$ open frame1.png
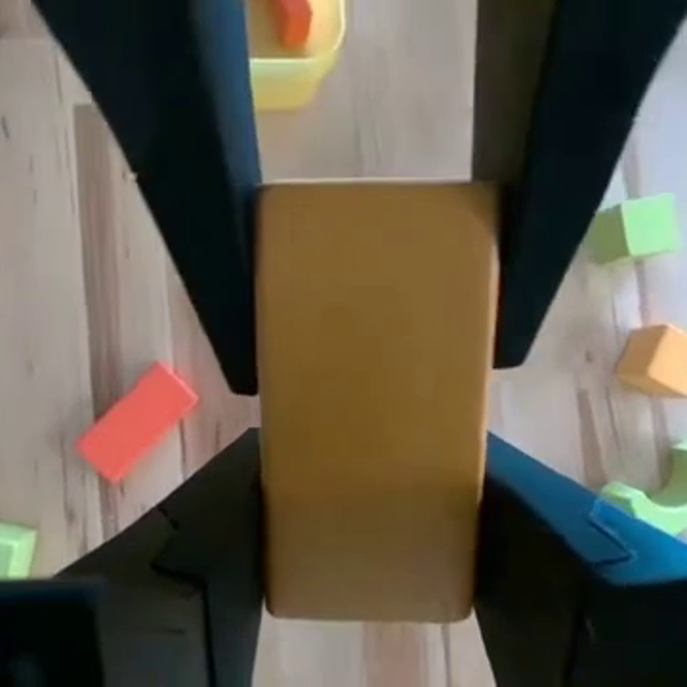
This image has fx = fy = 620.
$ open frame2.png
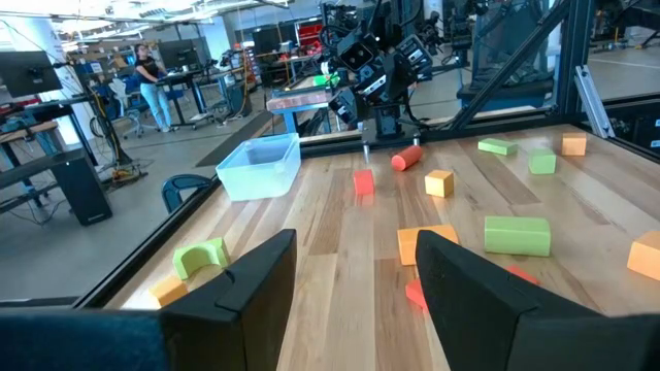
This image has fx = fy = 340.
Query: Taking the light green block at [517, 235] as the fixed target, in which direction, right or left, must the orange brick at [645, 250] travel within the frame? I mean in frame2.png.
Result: left
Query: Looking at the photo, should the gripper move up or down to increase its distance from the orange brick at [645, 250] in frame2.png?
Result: up
